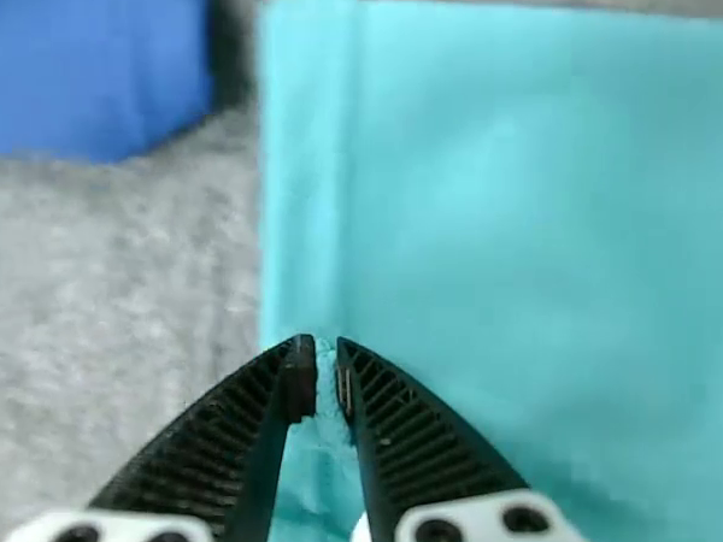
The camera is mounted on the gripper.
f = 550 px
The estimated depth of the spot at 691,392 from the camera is 0.127 metres.
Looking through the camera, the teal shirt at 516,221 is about 0.124 metres away.
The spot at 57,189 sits 0.133 metres from the camera.
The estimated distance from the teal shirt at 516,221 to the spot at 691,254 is 0.038 metres.
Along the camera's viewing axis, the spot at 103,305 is 0.137 metres out.
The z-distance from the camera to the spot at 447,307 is 0.128 metres.
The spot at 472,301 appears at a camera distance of 0.128 metres.
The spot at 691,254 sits 0.123 metres from the camera.
